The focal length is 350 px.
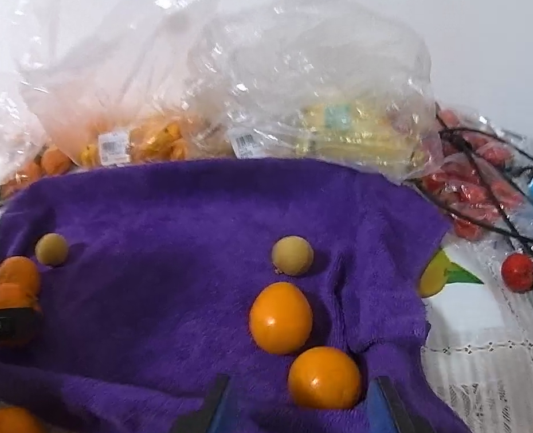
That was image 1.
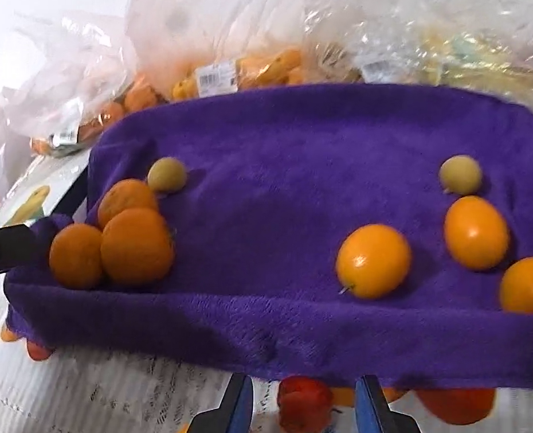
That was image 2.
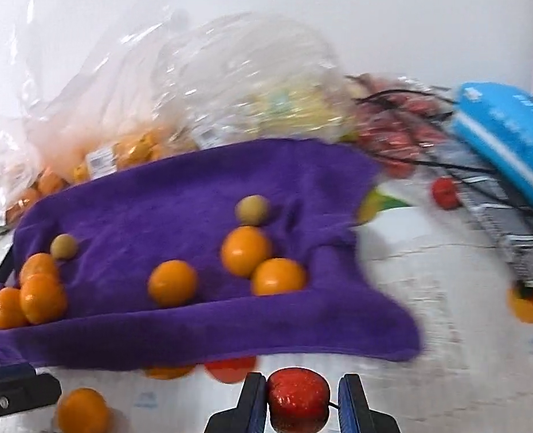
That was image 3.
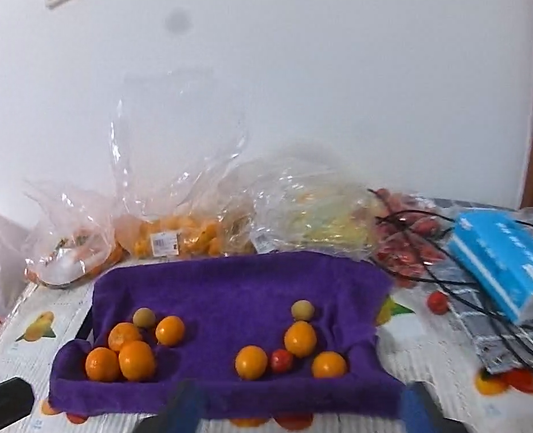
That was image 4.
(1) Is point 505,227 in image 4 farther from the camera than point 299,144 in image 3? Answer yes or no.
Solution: yes
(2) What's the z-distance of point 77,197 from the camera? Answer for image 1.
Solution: around 31.2 centimeters
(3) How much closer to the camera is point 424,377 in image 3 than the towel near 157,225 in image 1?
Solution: 11.7 centimeters
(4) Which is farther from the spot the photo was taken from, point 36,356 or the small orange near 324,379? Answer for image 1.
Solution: point 36,356
